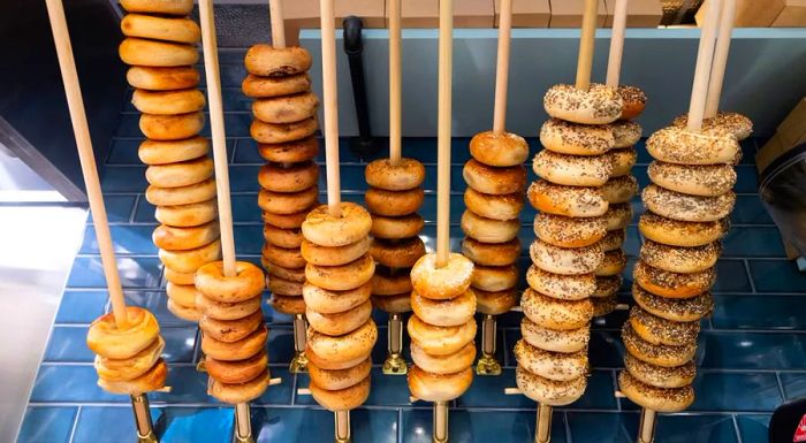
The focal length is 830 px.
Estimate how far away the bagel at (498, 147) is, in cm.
116.6
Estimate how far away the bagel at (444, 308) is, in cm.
113.1
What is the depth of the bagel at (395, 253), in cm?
128.5
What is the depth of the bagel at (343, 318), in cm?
116.2
